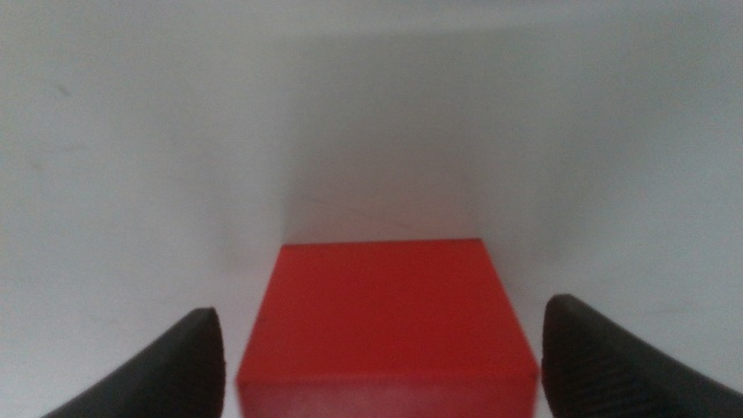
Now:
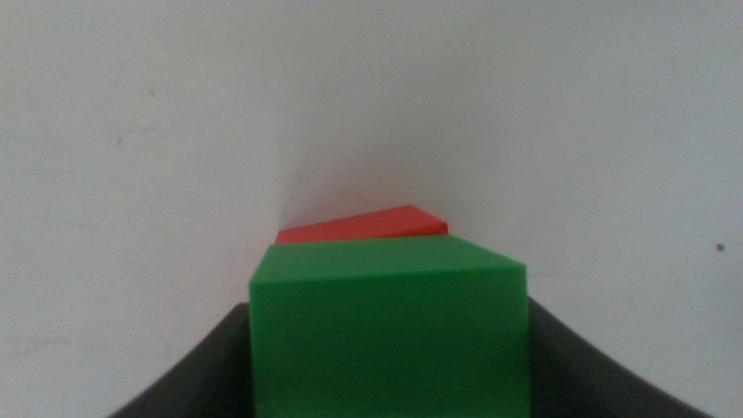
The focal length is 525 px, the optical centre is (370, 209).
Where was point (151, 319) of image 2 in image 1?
hidden
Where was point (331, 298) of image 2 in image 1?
moved
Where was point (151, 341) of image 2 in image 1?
hidden
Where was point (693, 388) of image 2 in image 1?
out of view
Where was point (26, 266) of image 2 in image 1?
out of view
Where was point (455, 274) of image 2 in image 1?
moved
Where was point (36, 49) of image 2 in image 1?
out of view
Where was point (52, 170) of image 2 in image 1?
out of view
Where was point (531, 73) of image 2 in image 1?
out of view
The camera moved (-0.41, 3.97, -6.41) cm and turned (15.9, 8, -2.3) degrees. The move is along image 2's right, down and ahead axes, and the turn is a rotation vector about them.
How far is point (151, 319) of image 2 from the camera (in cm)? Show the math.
Match in image 1: hidden, so can't triangulate
Depth: about 17.7 cm
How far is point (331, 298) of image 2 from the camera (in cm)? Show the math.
Match in image 1: it moved, so can't triangulate
Depth: about 9.3 cm
